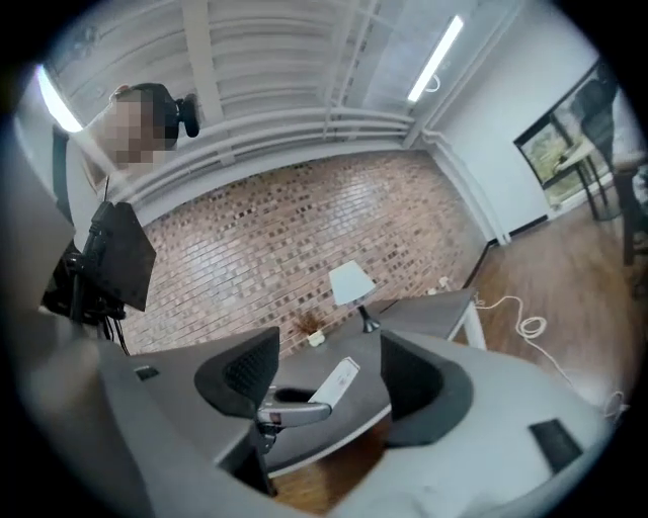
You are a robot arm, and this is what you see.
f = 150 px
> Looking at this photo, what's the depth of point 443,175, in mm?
Around 2317 mm.
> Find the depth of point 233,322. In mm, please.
Around 1009 mm.
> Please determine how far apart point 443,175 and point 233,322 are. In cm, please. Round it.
Around 391 cm.
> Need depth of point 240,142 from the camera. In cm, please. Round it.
Around 110 cm.
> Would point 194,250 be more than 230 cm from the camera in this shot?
No.
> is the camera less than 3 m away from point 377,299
Yes.
